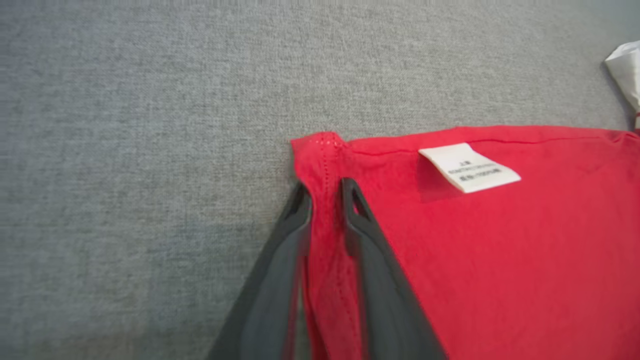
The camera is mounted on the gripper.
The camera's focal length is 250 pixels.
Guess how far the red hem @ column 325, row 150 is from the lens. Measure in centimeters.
10.0 centimetres.
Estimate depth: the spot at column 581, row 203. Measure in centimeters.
13.0 centimetres.
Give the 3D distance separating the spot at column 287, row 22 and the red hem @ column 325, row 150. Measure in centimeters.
7.0 centimetres.
